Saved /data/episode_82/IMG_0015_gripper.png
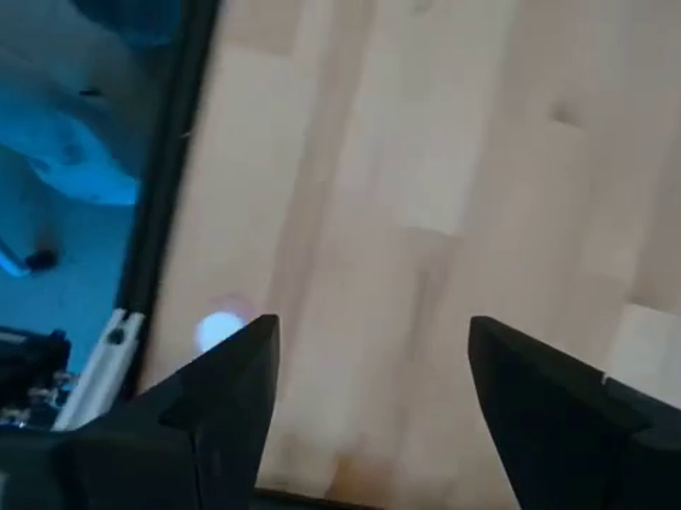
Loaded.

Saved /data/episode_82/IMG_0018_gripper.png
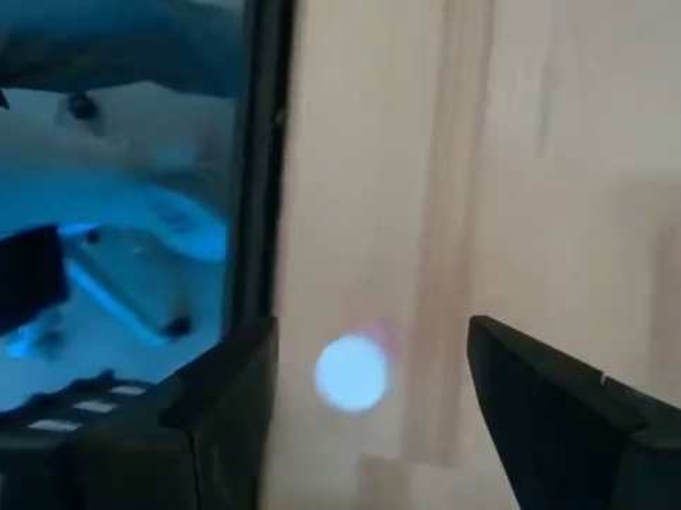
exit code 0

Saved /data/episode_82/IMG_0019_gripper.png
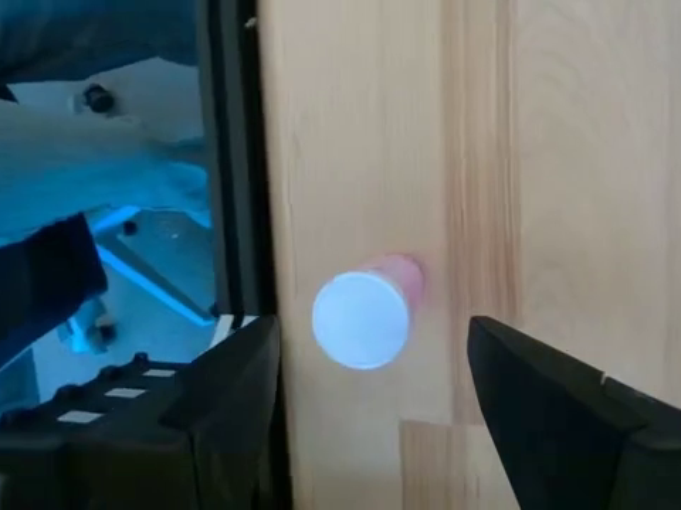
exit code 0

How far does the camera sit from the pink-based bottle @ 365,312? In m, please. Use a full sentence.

From the lens, the pink-based bottle @ 365,312 is about 0.121 metres away.

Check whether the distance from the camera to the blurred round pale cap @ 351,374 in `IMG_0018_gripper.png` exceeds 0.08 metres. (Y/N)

Y

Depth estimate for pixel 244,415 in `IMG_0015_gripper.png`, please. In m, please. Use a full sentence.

The image puts pixel 244,415 in `IMG_0015_gripper.png` at a depth of 0.074 metres.

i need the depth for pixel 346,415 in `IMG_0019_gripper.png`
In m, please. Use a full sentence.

The estimated depth of pixel 346,415 in `IMG_0019_gripper.png` from the camera is 0.196 metres.

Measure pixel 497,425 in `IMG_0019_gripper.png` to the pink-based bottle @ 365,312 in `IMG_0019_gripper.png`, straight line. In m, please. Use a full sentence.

Taking depth into account, pixel 497,425 in `IMG_0019_gripper.png` and the pink-based bottle @ 365,312 in `IMG_0019_gripper.png` are 0.041 metres apart.

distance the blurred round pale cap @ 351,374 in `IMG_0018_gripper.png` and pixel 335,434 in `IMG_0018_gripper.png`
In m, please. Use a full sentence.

A straight line from the blurred round pale cap @ 351,374 in `IMG_0018_gripper.png` to pixel 335,434 in `IMG_0018_gripper.png` would be 0.082 metres long.

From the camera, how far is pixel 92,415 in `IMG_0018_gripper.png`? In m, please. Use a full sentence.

Pixel 92,415 in `IMG_0018_gripper.png` lies at roughly 0.363 metres from the camera.

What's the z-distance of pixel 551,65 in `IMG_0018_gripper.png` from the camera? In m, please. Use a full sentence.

From the lens, pixel 551,65 in `IMG_0018_gripper.png` is about 0.206 metres away.

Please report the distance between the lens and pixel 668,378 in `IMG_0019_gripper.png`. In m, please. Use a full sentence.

The camera sees pixel 668,378 in `IMG_0019_gripper.png` at a depth of 0.155 metres.

